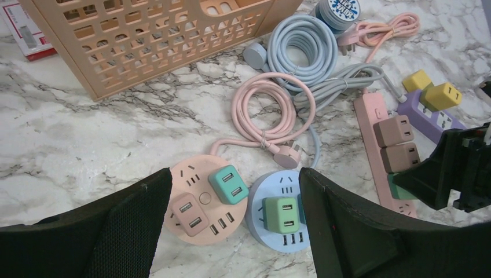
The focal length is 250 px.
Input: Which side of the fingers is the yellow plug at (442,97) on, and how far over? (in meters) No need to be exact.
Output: 0.34 m to the right
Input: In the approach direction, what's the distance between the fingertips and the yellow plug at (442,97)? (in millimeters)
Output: around 241 mm
